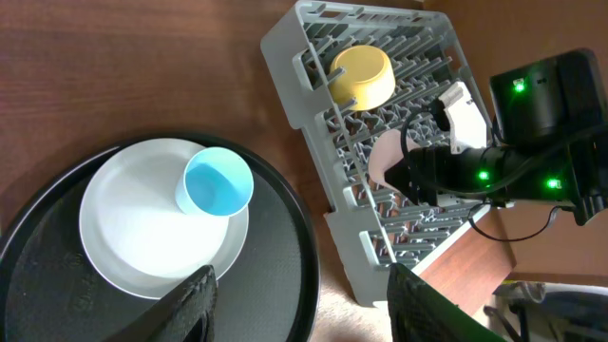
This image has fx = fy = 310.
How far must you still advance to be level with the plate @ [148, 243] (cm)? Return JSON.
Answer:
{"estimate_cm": 21.2}
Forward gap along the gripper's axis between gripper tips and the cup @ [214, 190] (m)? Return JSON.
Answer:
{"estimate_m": 0.278}
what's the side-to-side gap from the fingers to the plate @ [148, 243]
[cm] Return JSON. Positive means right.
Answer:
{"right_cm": -18.2}
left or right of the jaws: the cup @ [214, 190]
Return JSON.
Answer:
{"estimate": "left"}
